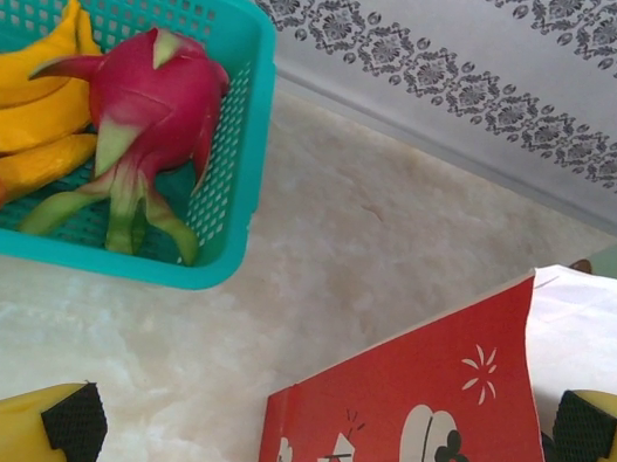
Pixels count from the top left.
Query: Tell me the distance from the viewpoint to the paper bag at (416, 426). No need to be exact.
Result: Close to 19 centimetres.
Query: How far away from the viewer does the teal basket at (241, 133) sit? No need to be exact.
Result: I'd estimate 34 centimetres.
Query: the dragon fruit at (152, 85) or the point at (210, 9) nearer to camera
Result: The dragon fruit at (152, 85) is closer.
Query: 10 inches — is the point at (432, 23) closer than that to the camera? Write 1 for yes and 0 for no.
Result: 0
